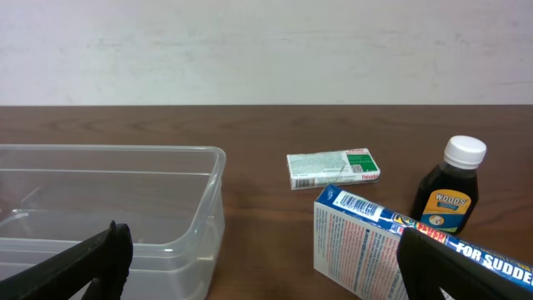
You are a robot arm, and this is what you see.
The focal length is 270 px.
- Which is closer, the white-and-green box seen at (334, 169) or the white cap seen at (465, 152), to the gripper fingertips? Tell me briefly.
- Looks like the white cap.
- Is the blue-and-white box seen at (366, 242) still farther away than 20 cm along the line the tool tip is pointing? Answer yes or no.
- no
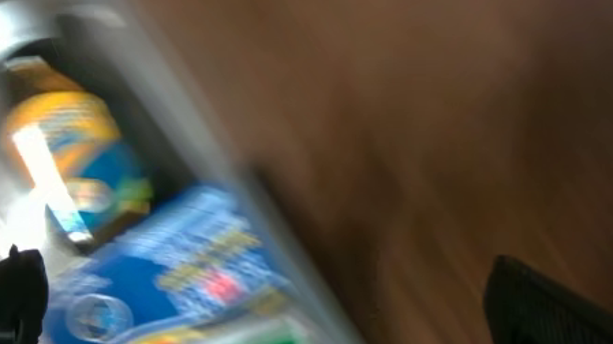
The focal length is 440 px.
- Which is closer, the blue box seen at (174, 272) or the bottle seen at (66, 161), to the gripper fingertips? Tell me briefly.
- Looks like the blue box.
